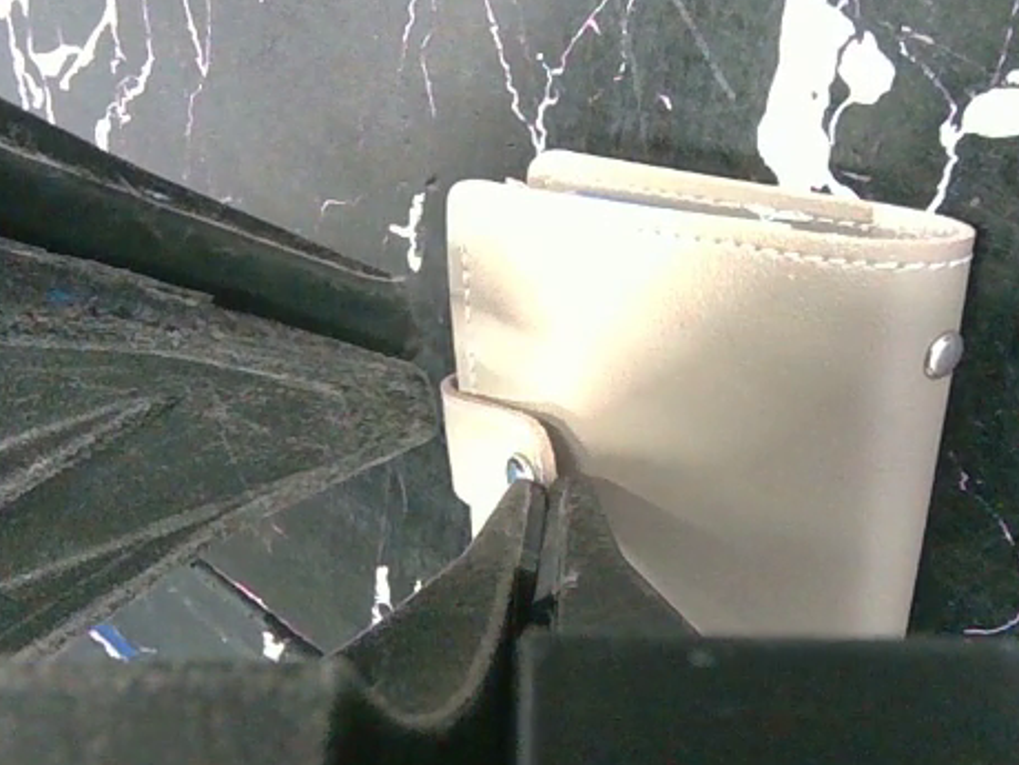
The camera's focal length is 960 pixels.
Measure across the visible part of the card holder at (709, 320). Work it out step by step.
Actual span ≈ 7.7 cm
Opposite edges: (456, 363), (937, 441)
Span in pixels = √((937 − 456)² + (441 − 363)²) = 487 px
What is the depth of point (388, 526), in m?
0.224
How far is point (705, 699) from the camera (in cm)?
3.2
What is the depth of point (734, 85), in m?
0.139
